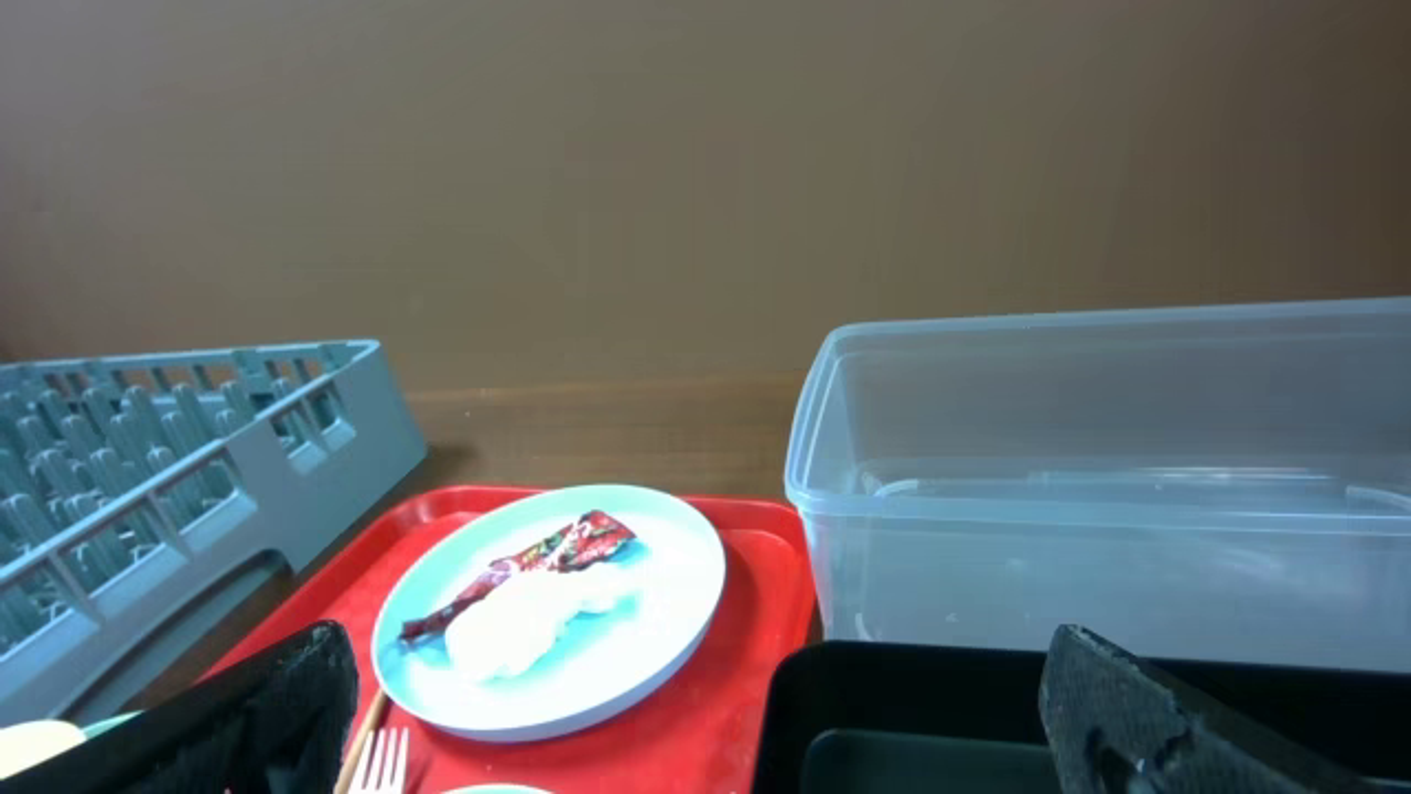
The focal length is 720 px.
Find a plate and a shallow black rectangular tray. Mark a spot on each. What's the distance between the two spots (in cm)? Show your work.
Plate: at (620, 651), depth ≈ 34.5 cm
Shallow black rectangular tray: at (894, 717), depth ≈ 28.9 cm
Gap in the image plane ≈ 11.7 cm
Depth gap = 34.5 - 28.9 = 5.6 cm
Total distance = √(gap in the image plane² + depth gap²) = √(11.7² + 5.6²) = 13.0 cm
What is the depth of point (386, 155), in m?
0.627
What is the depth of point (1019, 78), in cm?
50.2
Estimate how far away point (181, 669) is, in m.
0.393
